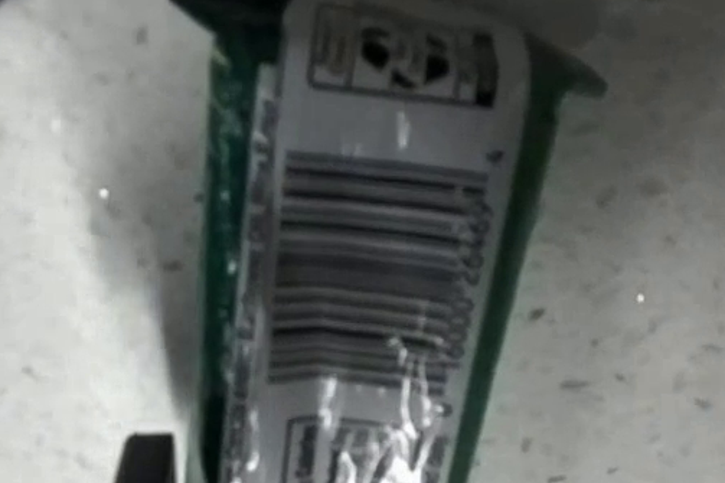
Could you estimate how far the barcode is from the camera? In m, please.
0.133

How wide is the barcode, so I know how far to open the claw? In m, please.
0.026

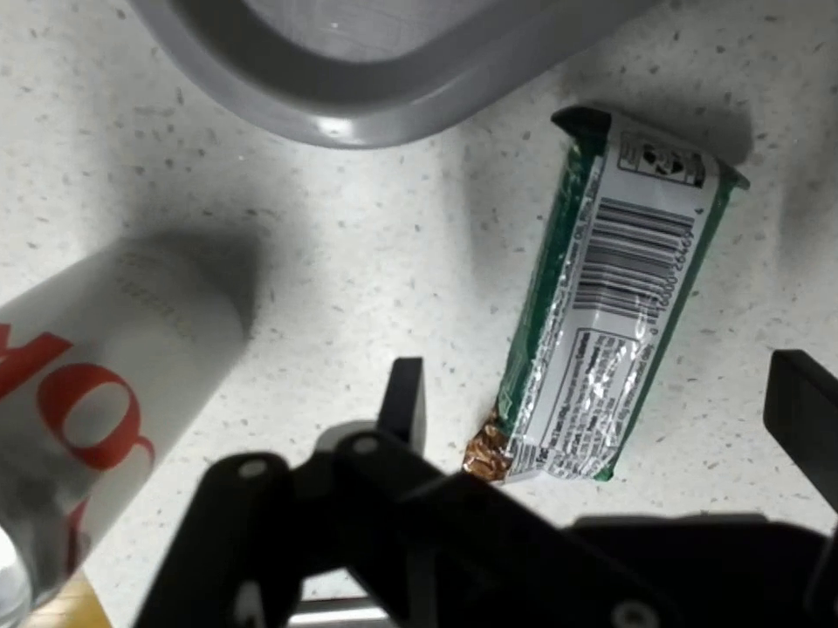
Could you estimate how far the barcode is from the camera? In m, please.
0.170

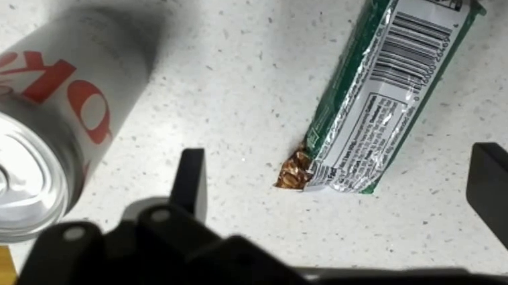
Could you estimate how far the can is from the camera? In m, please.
0.149

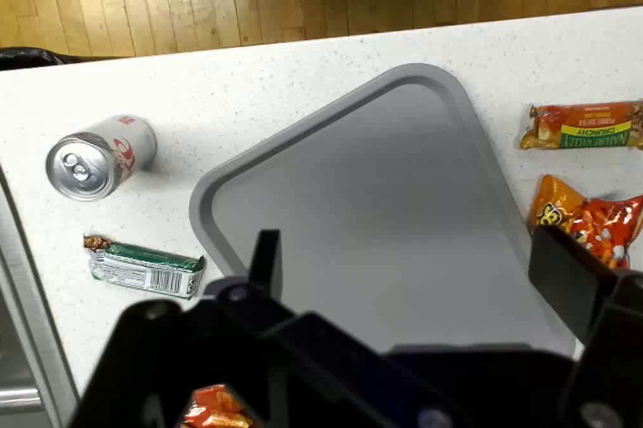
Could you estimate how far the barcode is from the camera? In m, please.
0.498

